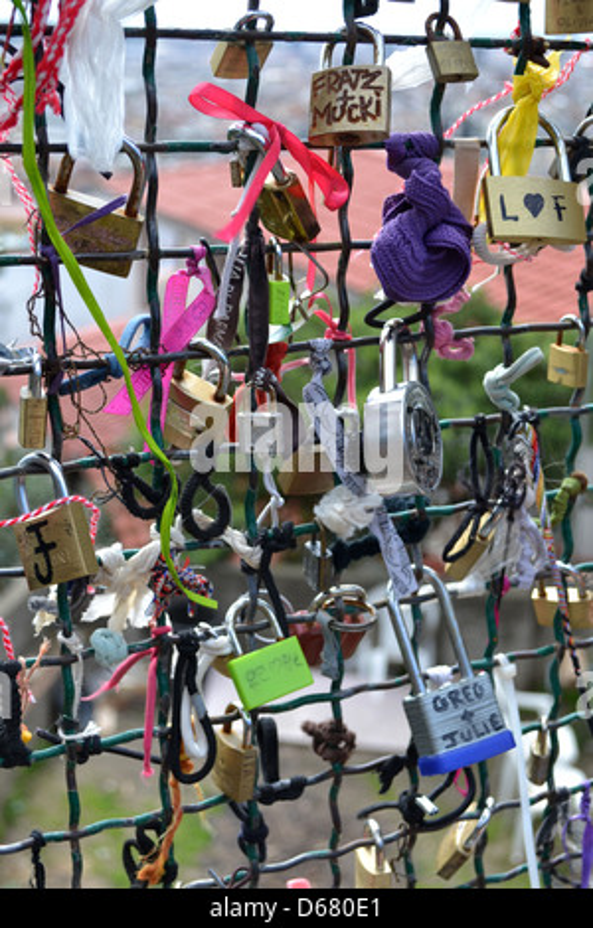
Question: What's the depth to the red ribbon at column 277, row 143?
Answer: Around 68.7 centimeters.

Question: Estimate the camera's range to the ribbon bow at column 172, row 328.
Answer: I'd estimate 72.8 centimeters.

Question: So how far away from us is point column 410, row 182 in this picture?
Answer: Around 70.5 centimeters.

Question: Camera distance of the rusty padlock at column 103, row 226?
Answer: Depth: 69.3 centimeters.

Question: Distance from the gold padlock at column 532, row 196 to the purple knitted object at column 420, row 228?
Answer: Best guess: 5.6 centimeters.

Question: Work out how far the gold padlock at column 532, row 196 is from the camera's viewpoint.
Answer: I'd estimate 72.7 centimeters.

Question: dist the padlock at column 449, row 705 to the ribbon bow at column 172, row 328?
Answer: About 20.7 centimeters.

